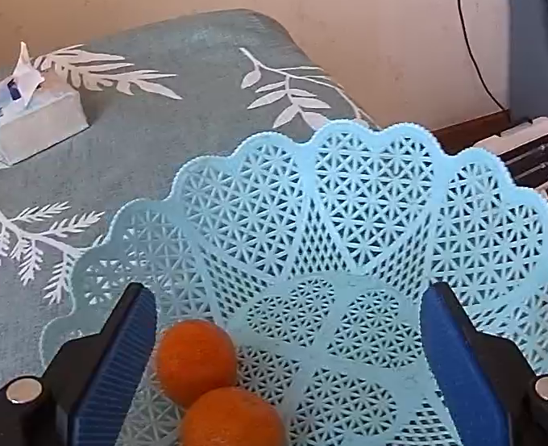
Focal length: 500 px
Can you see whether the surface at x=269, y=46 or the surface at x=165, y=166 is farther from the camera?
surface at x=269, y=46
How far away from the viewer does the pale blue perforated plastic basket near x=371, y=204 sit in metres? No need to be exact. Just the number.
0.25
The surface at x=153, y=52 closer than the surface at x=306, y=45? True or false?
true
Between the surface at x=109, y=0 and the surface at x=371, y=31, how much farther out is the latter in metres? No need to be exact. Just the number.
0.21
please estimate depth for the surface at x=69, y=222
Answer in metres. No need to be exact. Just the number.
0.34
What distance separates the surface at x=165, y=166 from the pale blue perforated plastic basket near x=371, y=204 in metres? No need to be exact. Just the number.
0.18
